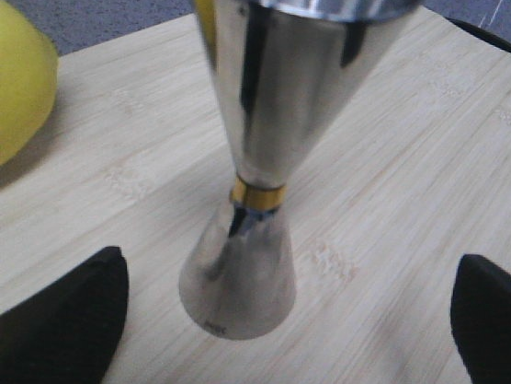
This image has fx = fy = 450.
Depth-wise, along the approach, the lemon lies in front of the fingers by 6.3 cm.
Seen from the wrist camera, the lemon is offset from the fingertips by 9.0 cm left.
Seen from the gripper's frame, the fingertips reach the jigger by moving 0.0 cm right, 6.6 cm up and 2.5 cm back.
Viewed through the wrist-mounted camera, the lemon is displaced vertically from the gripper's boresight by 4.9 cm up.
